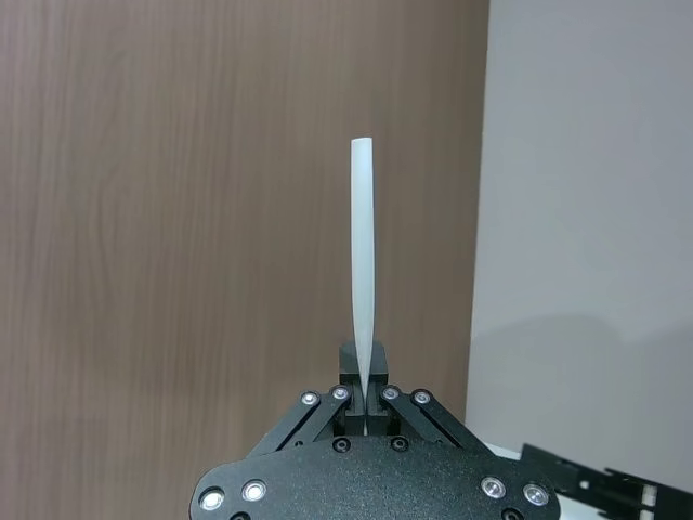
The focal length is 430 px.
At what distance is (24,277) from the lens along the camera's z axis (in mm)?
257

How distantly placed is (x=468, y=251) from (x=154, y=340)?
592 millimetres

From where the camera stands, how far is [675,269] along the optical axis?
0.561 meters

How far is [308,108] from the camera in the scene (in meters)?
0.437

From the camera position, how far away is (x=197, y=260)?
1.151ft

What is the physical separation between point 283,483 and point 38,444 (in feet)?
0.800

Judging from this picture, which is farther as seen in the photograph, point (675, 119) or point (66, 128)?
point (675, 119)

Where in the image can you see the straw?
(363,261)

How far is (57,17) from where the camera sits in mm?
263

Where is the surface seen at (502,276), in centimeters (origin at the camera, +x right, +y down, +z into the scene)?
(27.4, 2.6, 74.0)

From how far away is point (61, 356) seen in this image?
27.5 cm

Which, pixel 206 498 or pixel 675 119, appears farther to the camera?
pixel 675 119

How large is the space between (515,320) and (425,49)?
45.8 centimetres

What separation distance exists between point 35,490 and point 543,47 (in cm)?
82.1

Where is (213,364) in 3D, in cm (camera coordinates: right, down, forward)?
(-11.5, 8.9, 37.1)

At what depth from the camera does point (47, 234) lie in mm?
265

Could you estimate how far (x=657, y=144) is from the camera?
0.571 metres

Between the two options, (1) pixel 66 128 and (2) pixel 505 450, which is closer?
(1) pixel 66 128
